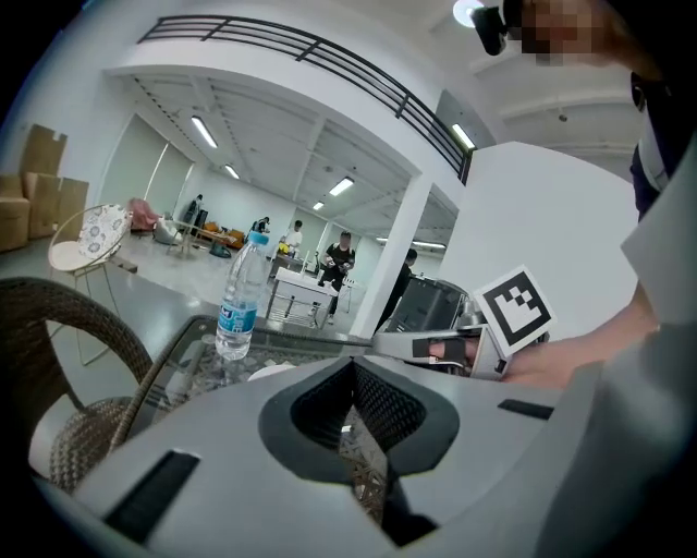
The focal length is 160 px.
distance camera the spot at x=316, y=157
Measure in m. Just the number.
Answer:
2.600
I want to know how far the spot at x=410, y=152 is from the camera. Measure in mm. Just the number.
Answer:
1607
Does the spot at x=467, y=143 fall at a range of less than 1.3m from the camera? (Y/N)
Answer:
N
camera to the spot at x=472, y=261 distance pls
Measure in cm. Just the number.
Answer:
186.2
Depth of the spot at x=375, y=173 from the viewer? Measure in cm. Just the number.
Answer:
257.7
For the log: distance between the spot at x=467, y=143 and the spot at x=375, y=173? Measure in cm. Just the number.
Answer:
188.9
